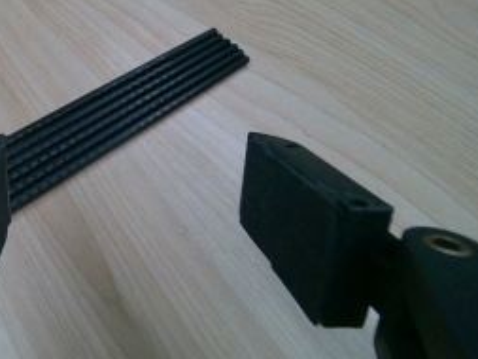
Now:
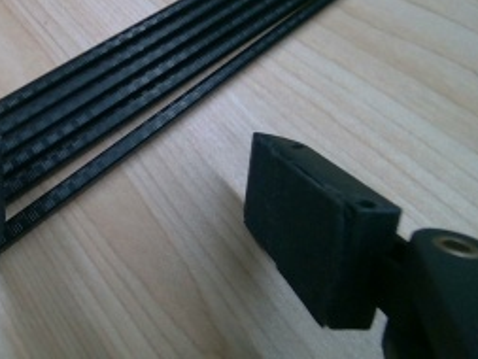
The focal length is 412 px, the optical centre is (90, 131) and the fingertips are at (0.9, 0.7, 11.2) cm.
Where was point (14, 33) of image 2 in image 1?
[5, 98]
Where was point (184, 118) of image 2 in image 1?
[111, 157]
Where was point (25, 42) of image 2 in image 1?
[13, 105]
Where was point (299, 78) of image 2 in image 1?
[190, 132]
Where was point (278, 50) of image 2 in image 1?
[178, 113]
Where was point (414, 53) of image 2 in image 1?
[269, 118]
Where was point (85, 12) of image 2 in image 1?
[54, 85]
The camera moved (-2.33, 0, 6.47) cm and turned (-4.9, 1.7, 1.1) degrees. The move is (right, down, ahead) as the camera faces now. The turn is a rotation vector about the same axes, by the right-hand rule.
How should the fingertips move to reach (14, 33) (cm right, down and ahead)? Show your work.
In image 1: (5, 98)
Lens distortion: small
With the camera's turn undone = (5, 98) rotated by (4.9, -1.7, -1.1) degrees = (-10, 64)
Shift in y = 64 - 33 = 31 px
Pixels from centre = 64 - 131 = -67 px
Depth = (focal length · move down - pixels from centre · move ahead) / shift = (412 · 0 - (-67) · 6.47) / 31 = (0 - (-433.49)) / 31 = 433.49 / 31 = 14.0 cm
Right of the camera = (x - centre x) · depth / focal length = (14 - 90) · 14.0 / 412 = -2.6 cm
Down from the camera = (y - centre y) · depth / focal length = (33 - 131) · 14.0 / 412 = -3.3 cm
From the fingertips = (right, down, depth) - fingertips = (-2.6, -3.3, 14.0) - (0.9, 0.7, 11.2) = (-3.5, -4.0, 2.8) cm
Between the fingers? no
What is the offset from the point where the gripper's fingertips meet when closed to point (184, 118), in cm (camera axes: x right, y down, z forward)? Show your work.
In image 1: (111, 157)
Lens distortion: small
With the camera's turn undone = (111, 157) rotated by (4.9, -1.7, -1.1) degrees = (99, 121)
Shift in x = 99 - 184 = -85 px
Pixels from centre = 99 - 90 = 9 px
Depth = (focal length · move right - pixels from centre · move ahead) / shift = (412 · (-2.33) - 9 · 6.47) / (-85) = (-959.96 - 58.23) / (-85) = -1018.19 / (-85) = 12.0 cm
Right of the camera = (x - centre x) · depth / focal length = (184 - 90) · 12.0 / 412 = 2.7 cm
Down from the camera = (y - centre y) · depth / focal length = (118 - 131) · 12.0 / 412 = -0.4 cm
From the fingertips = (right, down, depth) - fingertips = (2.7, -0.4, 12.0) - (0.9, 0.7, 11.2) = (1.8, -1.1, 0.8) cm
Between the fingers? maybe
